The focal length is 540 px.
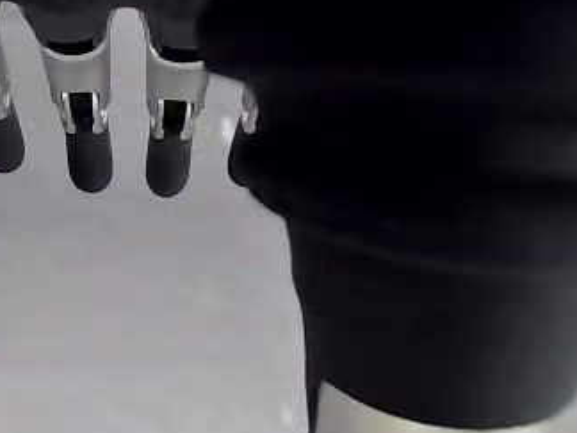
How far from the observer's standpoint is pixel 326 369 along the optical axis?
0.239ft

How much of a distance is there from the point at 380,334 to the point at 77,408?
772mm

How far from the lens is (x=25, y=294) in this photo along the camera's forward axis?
37.17 inches

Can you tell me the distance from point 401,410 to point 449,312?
0.077 feet

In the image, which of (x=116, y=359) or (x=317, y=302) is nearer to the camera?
(x=317, y=302)

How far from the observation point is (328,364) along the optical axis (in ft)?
0.23

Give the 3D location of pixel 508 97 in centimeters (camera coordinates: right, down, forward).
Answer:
(1.6, -0.9, 4.6)

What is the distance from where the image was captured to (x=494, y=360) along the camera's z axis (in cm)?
5.1

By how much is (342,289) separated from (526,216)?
0.058 feet

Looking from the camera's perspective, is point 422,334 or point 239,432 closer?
point 422,334

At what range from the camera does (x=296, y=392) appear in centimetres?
83.1

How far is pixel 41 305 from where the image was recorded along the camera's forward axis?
92.3 centimetres

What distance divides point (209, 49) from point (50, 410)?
781mm

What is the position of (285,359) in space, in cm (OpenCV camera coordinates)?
(-0.6, 24.4, 90.6)

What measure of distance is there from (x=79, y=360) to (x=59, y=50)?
779 mm

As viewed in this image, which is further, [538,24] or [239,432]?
[239,432]

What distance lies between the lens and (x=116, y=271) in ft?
3.52

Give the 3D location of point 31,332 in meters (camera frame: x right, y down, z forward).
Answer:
(-0.440, 0.198, 0.846)

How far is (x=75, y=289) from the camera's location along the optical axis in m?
0.99

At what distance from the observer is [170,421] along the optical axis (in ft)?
2.38
